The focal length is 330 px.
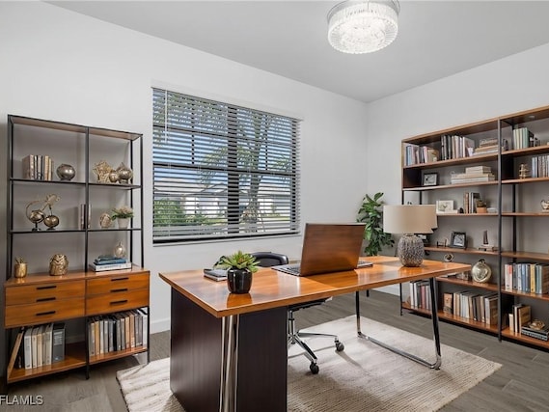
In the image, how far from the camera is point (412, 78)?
4.11 metres

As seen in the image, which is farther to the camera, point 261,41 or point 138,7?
point 261,41

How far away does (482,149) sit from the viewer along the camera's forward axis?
330cm

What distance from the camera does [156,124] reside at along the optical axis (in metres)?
3.27

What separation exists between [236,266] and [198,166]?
215 centimetres

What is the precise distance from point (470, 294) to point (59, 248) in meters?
3.88

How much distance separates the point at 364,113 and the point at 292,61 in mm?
1817

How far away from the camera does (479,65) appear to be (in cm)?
368

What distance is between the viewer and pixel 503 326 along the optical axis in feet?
10.1

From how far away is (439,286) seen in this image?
3891 millimetres

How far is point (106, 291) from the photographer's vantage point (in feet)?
7.98

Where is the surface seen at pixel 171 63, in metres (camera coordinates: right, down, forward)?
(-1.03, -1.43, 3.32)

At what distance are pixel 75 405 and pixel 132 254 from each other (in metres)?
1.28

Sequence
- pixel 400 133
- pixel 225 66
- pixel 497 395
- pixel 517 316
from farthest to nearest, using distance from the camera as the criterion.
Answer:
pixel 400 133 → pixel 225 66 → pixel 517 316 → pixel 497 395

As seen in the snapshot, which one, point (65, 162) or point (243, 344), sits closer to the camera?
point (243, 344)

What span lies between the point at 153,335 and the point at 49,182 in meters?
1.63

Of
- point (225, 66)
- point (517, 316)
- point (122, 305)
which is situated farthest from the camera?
point (225, 66)

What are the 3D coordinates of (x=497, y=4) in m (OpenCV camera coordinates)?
(1.81, -1.64, 2.61)

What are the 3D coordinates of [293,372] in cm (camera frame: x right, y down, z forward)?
(14, 121, 237)

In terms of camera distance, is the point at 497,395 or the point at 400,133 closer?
the point at 497,395

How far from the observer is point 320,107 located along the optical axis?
4539 mm

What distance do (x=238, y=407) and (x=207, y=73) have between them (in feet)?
10.3

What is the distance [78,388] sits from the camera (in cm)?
220
